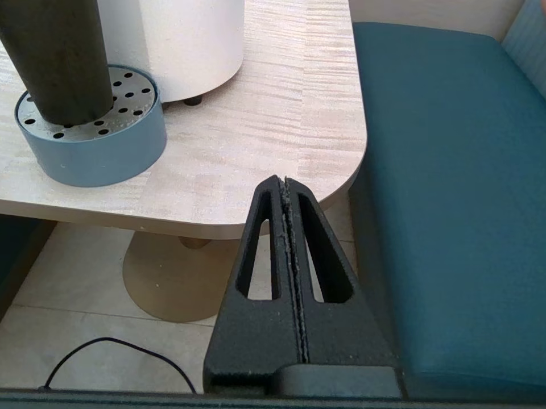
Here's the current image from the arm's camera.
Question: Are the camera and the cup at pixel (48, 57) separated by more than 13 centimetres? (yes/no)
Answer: Yes.

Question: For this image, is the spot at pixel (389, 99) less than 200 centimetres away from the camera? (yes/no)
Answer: Yes.

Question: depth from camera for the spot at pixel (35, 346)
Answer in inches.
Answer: 36.3

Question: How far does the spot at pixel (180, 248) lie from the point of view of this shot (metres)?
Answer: 1.138

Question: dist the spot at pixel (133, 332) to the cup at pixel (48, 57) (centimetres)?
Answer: 88.4

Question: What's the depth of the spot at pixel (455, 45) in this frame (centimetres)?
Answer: 123.0

